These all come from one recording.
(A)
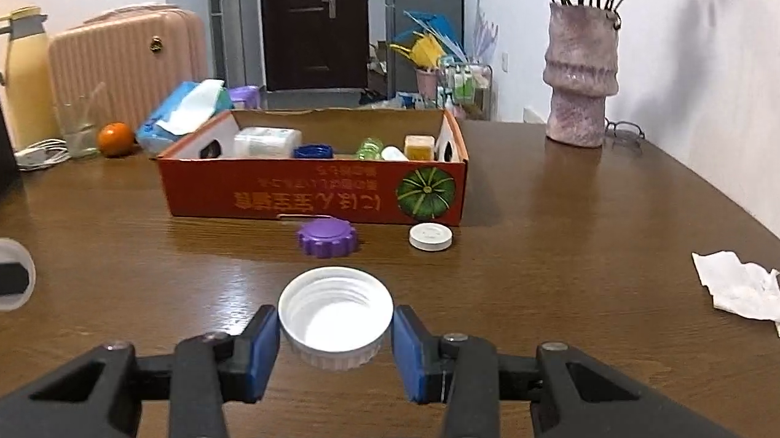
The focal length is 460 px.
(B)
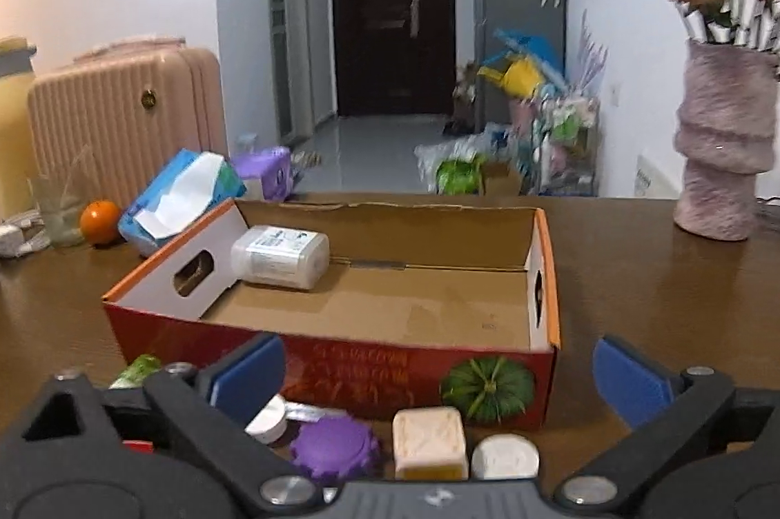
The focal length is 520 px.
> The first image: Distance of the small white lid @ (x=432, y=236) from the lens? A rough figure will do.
Looks like 0.43 m.
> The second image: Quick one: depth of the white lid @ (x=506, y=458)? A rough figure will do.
Estimated at 0.28 m.
